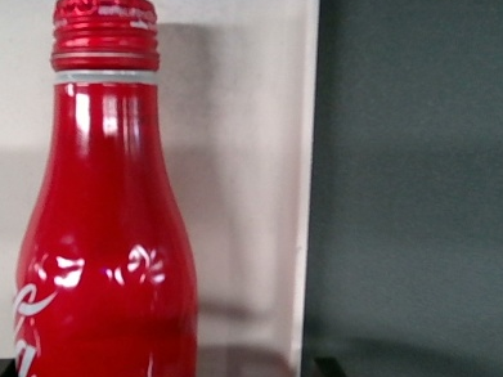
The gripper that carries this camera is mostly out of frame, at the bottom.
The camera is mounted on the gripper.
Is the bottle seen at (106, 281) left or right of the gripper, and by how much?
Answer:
0.4 in to the left
